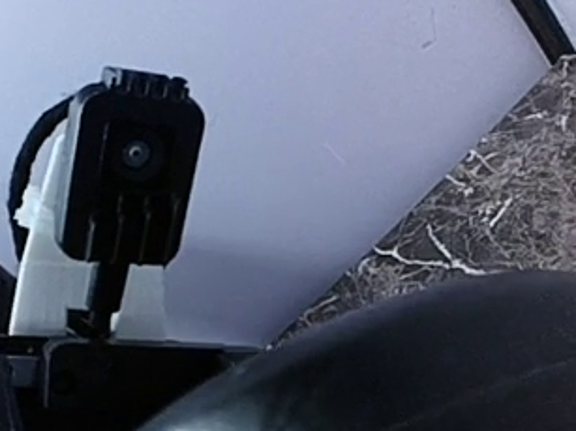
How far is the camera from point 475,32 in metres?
0.768

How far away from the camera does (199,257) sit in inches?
28.13

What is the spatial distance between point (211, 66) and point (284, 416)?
66.0cm

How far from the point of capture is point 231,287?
2.400ft

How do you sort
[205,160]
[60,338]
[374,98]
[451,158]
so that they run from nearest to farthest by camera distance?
1. [60,338]
2. [205,160]
3. [374,98]
4. [451,158]

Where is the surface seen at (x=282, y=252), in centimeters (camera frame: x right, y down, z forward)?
(-0.7, 4.2, 74.2)

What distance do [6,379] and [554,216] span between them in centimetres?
50.9

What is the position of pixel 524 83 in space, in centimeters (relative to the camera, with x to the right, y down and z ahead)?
(31.3, -17.7, 80.4)

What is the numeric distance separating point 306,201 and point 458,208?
0.176m

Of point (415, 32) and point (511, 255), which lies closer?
point (511, 255)

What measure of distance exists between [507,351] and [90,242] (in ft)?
0.465

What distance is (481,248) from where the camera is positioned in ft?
1.912

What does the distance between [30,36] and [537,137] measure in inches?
21.16

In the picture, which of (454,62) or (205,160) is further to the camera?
(454,62)

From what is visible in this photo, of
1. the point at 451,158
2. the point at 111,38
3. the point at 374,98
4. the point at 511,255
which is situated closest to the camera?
the point at 511,255

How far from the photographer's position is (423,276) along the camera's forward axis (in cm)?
61.4

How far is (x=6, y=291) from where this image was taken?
0.780 feet

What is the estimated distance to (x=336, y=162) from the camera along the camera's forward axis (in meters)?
0.742

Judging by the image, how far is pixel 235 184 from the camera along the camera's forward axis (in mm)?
710

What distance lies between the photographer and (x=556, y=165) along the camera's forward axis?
596mm

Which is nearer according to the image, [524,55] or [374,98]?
[374,98]

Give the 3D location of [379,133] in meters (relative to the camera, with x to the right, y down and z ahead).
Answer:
(0.109, -0.096, 0.752)

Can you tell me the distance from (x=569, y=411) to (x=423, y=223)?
64.7cm
